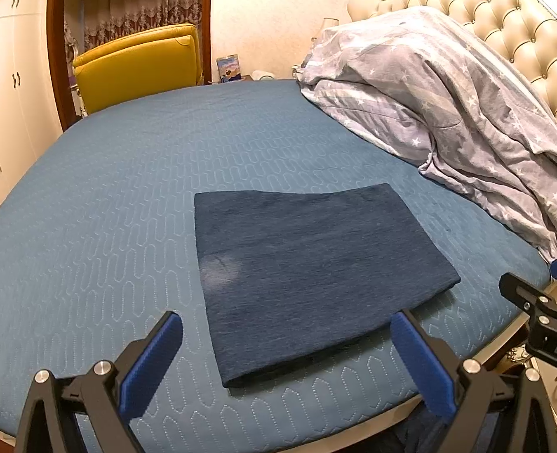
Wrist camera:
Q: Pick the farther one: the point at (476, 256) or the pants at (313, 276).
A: the point at (476, 256)
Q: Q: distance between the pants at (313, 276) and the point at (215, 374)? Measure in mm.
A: 163 millimetres
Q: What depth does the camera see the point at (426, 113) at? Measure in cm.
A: 51.7 centimetres
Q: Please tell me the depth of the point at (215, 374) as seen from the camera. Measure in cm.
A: 23.9 centimetres
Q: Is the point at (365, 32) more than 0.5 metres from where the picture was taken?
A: yes
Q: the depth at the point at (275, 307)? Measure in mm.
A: 269 millimetres
